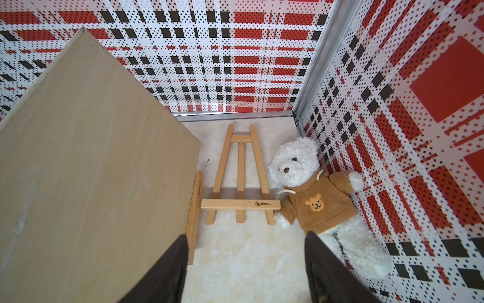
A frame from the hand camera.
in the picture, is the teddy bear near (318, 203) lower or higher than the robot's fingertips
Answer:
In the picture, the teddy bear near (318, 203) appears higher than the robot's fingertips.
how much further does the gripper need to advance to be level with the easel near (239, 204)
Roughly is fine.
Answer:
25 centimetres more.
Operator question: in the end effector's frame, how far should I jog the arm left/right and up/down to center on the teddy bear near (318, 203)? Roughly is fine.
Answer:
The gripper should go 17 centimetres to the right and 19 centimetres down.
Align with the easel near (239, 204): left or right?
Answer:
For the easel near (239, 204), it's left.
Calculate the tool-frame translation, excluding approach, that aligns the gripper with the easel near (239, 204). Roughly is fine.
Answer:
The alignment correction needed for the easel near (239, 204) in the gripper's frame is 1 centimetre to the left and 21 centimetres down.
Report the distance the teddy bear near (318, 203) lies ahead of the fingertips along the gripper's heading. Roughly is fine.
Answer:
23 centimetres forward.
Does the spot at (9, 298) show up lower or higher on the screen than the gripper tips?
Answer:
In the picture, the spot at (9, 298) appears lower than the gripper tips.
